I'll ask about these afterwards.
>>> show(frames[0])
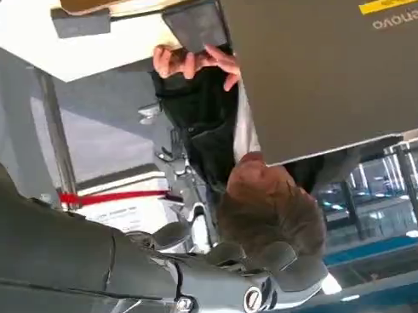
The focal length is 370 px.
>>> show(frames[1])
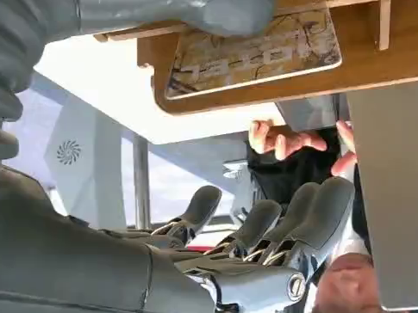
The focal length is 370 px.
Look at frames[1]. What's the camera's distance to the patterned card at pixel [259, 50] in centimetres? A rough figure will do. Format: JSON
{"result_cm": 12}
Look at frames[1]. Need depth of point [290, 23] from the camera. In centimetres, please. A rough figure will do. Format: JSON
{"result_cm": 12}
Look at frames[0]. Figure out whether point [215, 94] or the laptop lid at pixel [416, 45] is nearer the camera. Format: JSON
{"result": "laptop lid at pixel [416, 45]"}
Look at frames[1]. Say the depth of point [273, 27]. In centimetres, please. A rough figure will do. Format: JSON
{"result_cm": 13}
